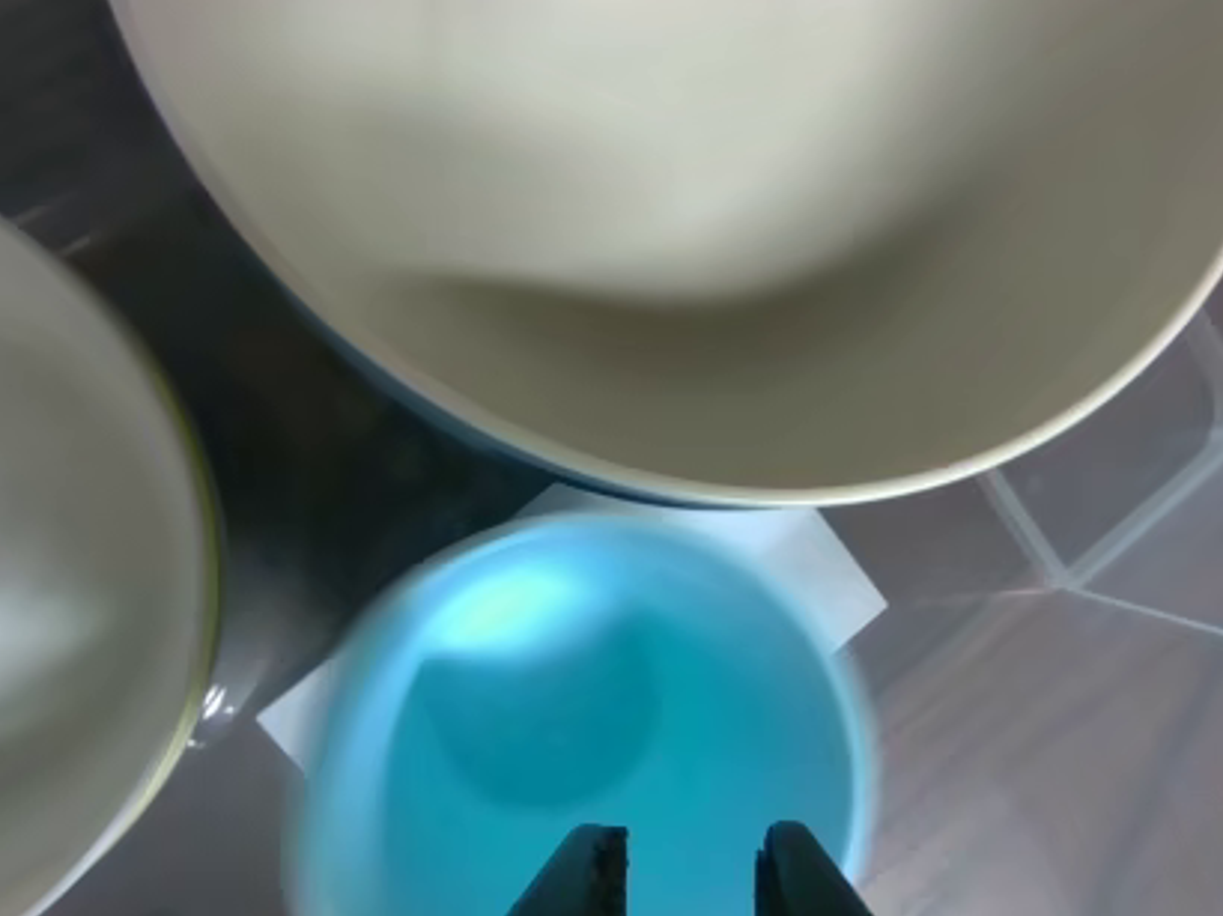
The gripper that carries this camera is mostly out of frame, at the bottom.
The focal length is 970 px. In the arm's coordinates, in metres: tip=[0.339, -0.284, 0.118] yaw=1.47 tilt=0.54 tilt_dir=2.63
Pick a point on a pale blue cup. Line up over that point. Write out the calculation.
Pale blue cup: at (586, 678)
Where the gripper would land: (538, 708)
Gap right in the picture: about 0.009 m
Gap up in the picture: about 0.007 m
Picture right, in the arm's axes = (cos(yaw), sin(yaw)) = (cos(1.47), sin(1.47)) = (0.101, 0.995)
Picture up, in the arm's axes = (-sin(yaw), cos(yaw)) = (-0.995, 0.101)
Move = gap right * picture right + gap up * picture up = 0.009 * (0.101, 0.995) + 0.007 * (-0.995, 0.101) = (-0.006, 0.010) m
New position = tip + move = (0.339, -0.284) + (-0.006, 0.010) = (0.333, -0.274) m
Length of the move = sqrt((-0.006)^2 + 0.010^2) = 0.012 m
Lined up before moving (within 0.02 m)? 0.012 < 0.02, so yes
